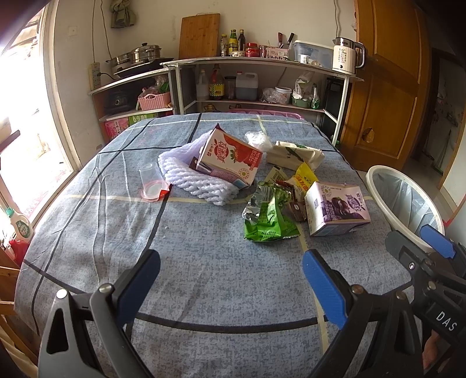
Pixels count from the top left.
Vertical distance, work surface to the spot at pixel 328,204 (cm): 3.9
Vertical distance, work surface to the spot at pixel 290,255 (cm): 0.0
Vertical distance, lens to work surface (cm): 15.6
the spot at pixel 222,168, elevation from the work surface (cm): 3.8
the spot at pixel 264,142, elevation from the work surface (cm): 5.8
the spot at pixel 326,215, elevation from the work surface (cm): 3.7
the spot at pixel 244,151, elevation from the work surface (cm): 4.8
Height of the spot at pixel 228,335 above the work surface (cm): 0.0
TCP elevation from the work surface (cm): 4.1
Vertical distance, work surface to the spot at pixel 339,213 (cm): 3.5
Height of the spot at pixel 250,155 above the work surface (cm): 4.3
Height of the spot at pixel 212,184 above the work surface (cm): 2.6
